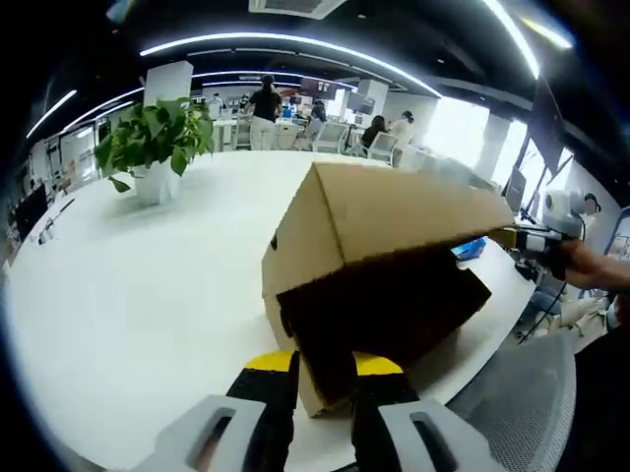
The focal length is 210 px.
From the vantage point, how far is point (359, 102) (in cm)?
277.8

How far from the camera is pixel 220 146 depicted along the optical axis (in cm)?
251.6

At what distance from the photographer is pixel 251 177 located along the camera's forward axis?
2.040 ft

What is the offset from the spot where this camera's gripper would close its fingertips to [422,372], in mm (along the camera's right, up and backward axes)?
(134, -105, -100)

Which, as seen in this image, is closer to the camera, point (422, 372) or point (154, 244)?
point (422, 372)

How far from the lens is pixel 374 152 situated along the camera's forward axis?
2.70 meters

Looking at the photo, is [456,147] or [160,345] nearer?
[160,345]

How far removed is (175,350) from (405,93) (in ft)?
20.20

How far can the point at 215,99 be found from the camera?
371.5cm

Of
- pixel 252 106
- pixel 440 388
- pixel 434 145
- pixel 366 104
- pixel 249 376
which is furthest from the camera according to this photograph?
pixel 434 145

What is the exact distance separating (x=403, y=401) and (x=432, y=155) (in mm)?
4909

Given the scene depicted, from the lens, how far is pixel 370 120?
313.3 centimetres

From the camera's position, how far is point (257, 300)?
27.5 centimetres

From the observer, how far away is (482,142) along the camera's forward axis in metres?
2.87

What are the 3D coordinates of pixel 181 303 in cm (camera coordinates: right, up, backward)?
(-20.3, -6.7, -23.8)

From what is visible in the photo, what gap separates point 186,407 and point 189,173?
0.74 m

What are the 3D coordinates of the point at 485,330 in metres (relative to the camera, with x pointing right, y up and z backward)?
(0.308, -0.143, -0.288)

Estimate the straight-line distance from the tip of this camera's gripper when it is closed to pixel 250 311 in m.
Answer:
0.17

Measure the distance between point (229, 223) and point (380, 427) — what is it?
0.43 metres

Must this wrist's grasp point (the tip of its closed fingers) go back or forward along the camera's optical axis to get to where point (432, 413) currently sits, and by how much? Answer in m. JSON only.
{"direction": "back", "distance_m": 0.078}

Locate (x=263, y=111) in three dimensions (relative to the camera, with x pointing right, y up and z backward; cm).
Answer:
(-76.8, 181.6, -206.0)

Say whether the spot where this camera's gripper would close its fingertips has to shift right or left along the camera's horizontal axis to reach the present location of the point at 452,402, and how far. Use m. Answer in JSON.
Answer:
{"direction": "right", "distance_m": 0.175}

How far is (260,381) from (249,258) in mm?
286

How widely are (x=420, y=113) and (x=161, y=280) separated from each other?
5677 millimetres

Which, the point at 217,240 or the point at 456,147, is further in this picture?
the point at 456,147

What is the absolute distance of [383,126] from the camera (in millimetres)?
2535

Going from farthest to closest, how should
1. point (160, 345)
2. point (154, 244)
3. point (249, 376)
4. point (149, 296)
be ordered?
1. point (154, 244)
2. point (149, 296)
3. point (160, 345)
4. point (249, 376)
